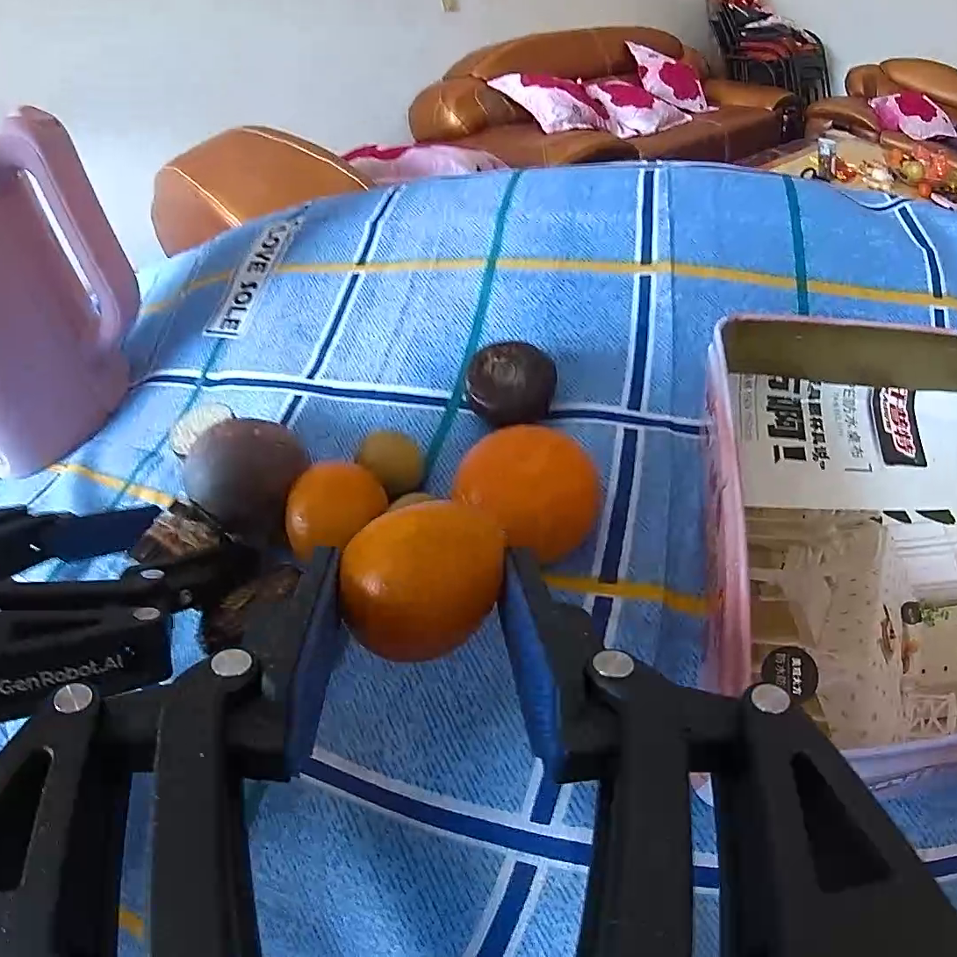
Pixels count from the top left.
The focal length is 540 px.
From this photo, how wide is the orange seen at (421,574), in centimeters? 3.4 cm
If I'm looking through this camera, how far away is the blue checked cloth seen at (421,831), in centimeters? 10.7 cm
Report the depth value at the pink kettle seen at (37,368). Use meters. 0.275 m
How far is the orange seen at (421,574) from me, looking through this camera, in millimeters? 104 mm
